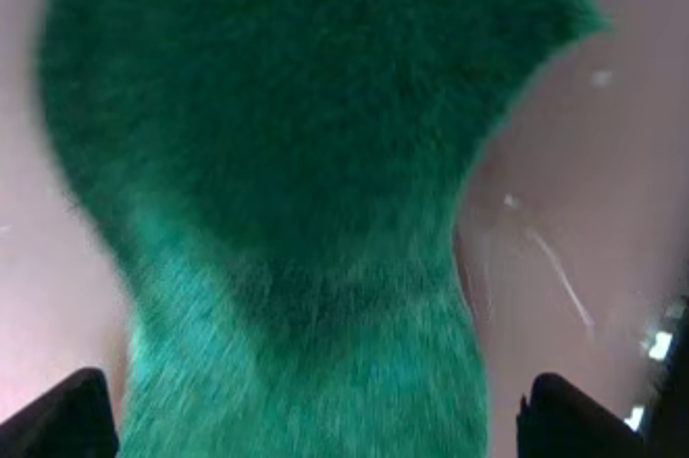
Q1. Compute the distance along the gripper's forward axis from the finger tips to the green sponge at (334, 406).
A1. 0.8 cm

